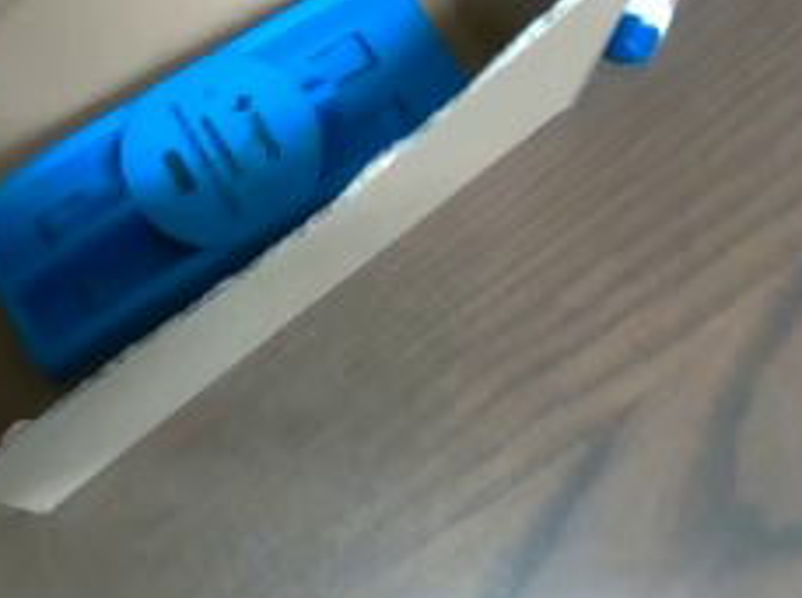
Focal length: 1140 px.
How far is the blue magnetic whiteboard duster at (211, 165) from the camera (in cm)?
31.7
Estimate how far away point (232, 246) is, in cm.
30.1
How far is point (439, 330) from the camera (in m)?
0.32
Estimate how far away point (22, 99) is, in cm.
33.8
